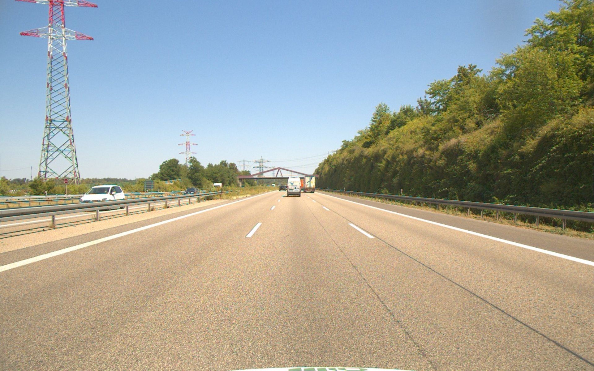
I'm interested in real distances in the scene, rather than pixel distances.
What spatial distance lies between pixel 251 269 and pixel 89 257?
375 cm

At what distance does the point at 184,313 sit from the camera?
604 cm

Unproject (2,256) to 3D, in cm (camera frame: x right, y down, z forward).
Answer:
(-629, 148, 1051)

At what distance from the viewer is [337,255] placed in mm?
10994

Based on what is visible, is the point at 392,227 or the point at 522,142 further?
the point at 522,142

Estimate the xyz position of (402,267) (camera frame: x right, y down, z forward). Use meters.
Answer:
(1.92, 1.55, 9.49)

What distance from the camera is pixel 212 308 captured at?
628 centimetres

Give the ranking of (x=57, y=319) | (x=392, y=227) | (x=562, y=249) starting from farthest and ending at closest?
(x=392, y=227), (x=562, y=249), (x=57, y=319)

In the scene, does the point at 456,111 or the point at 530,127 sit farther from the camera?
the point at 456,111

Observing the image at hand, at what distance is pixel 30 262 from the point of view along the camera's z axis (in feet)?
31.9

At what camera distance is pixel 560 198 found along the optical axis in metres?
23.3

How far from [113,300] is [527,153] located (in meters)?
25.7

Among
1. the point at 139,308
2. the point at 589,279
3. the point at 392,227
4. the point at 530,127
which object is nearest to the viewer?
the point at 139,308

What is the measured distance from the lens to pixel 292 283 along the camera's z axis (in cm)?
784

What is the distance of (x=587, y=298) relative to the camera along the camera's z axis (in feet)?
23.2

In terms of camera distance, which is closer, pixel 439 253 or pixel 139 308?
pixel 139 308

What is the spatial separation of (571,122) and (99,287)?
23.3 meters

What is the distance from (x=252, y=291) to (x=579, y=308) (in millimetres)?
4384

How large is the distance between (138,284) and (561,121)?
23447 millimetres

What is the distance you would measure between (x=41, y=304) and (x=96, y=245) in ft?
21.3

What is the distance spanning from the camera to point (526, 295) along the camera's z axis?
23.6ft

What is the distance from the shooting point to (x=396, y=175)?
201 ft

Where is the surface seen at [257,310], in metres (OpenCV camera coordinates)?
(-0.55, 1.53, 6.24)
